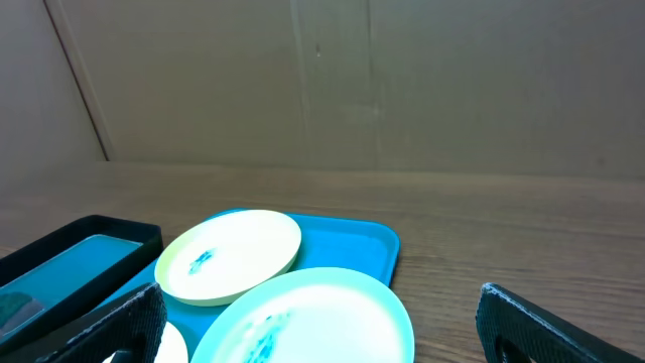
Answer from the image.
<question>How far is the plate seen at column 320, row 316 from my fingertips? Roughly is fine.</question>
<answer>24 cm in a straight line.</answer>
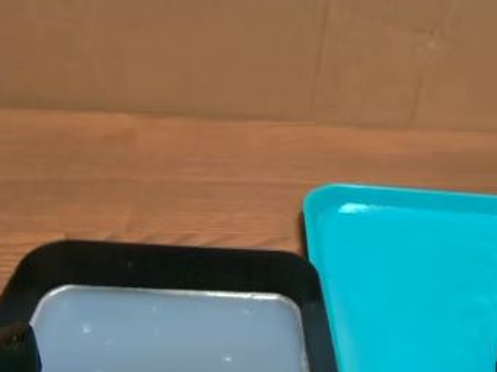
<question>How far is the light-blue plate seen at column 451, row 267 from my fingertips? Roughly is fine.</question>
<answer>33 cm in a straight line.</answer>
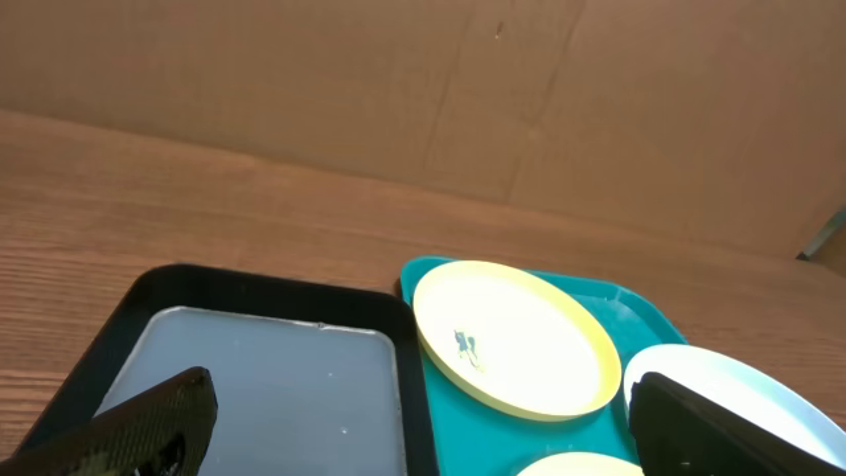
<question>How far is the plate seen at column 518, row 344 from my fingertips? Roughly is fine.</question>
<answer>30 cm in a straight line.</answer>
